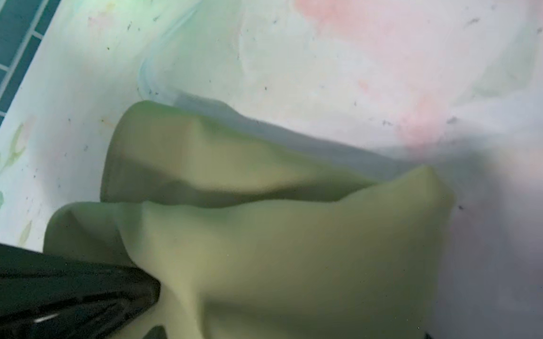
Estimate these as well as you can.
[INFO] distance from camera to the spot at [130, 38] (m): 0.260
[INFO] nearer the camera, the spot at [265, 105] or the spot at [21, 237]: spot at [265, 105]
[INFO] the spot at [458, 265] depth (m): 0.095
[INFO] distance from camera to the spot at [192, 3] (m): 0.216
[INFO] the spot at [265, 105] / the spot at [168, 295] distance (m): 0.089
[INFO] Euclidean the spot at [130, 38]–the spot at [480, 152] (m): 0.262
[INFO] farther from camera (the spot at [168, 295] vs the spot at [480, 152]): spot at [168, 295]
